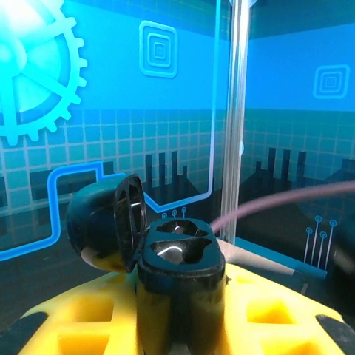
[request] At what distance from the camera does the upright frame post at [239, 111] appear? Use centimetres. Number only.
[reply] 85.4
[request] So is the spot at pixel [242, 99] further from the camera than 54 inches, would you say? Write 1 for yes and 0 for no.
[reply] 0
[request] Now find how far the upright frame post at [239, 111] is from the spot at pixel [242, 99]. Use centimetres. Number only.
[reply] 3.5
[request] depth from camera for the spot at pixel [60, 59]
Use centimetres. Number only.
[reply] 51.9
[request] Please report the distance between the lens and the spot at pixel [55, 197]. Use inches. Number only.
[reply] 21.9
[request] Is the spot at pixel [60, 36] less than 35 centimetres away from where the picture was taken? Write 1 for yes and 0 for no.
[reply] 0
